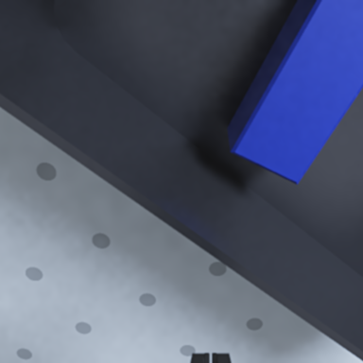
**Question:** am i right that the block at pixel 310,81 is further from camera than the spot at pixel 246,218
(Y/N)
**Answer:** N.

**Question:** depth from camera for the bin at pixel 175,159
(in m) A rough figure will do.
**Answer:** 0.17 m.

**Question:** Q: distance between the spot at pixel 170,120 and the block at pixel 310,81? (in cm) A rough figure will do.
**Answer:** 8 cm.

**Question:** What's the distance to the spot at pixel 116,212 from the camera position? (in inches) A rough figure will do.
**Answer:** 9 in.

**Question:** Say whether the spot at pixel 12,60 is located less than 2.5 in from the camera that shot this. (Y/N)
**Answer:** N.

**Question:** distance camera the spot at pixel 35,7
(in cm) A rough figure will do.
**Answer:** 16 cm.

